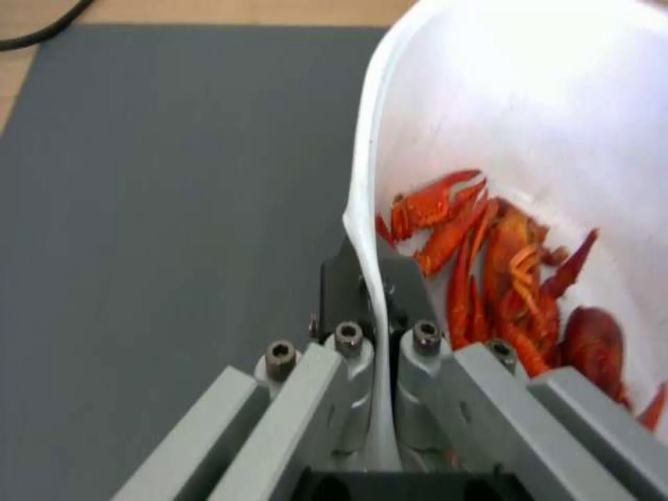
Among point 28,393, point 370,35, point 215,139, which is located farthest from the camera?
point 370,35

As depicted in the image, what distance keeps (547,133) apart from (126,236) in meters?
0.255

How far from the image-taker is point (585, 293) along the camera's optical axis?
0.661 feet

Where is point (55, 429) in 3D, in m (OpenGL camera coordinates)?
(-0.135, -0.065, -0.162)

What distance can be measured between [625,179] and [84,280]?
0.308m

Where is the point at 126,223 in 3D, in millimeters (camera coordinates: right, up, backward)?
(-129, 13, -209)

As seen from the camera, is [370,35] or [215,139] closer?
[215,139]

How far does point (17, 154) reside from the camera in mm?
223

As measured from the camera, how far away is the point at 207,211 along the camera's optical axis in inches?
8.53

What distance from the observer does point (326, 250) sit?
0.212m

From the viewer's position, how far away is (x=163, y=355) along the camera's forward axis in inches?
7.07

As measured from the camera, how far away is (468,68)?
0.182m

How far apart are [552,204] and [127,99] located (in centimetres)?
29.8

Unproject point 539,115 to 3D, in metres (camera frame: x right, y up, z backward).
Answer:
(0.117, 0.058, -0.192)

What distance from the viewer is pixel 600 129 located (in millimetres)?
184

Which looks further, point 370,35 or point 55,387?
point 370,35

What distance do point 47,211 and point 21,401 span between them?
0.089 meters

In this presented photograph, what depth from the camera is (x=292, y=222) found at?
0.218 metres

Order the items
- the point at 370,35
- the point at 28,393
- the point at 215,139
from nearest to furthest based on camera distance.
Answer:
the point at 28,393, the point at 215,139, the point at 370,35

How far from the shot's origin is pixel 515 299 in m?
0.184

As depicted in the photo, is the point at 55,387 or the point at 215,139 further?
the point at 215,139

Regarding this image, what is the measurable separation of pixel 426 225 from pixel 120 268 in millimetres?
182

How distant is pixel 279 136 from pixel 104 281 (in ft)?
0.429
